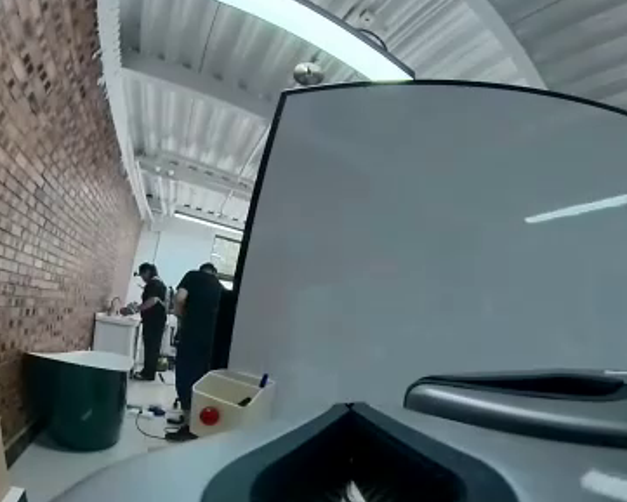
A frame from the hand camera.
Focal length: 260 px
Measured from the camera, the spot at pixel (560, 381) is 75 millimetres away.
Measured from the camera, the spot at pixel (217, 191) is 3726 millimetres away.
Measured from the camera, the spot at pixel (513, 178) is 448 millimetres away.
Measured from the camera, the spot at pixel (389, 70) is 1353 millimetres away.
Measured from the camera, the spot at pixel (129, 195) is 3242 millimetres away.
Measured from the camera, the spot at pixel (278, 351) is 488 millimetres away.
